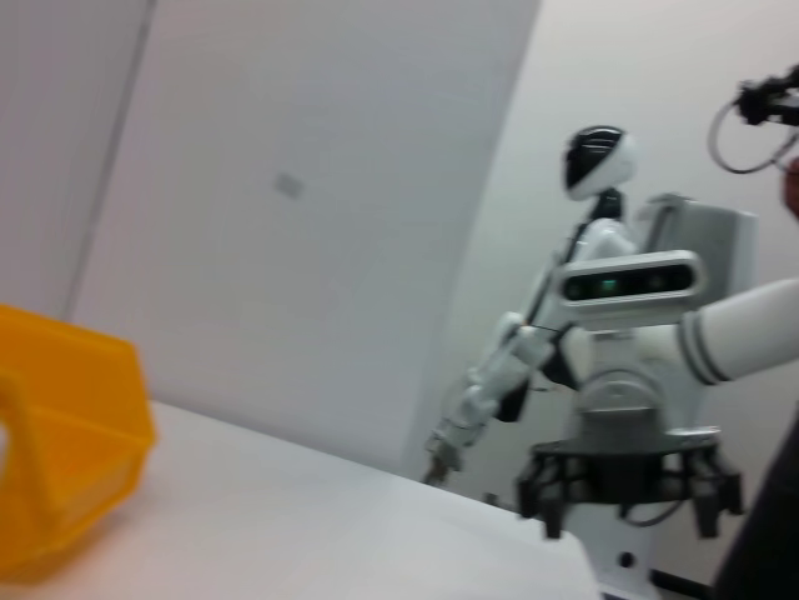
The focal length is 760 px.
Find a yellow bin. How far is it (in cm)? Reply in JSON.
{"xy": [63, 451], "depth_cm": 52.2}
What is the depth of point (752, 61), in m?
2.443
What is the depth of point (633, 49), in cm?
247.1
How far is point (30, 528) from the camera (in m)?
0.407
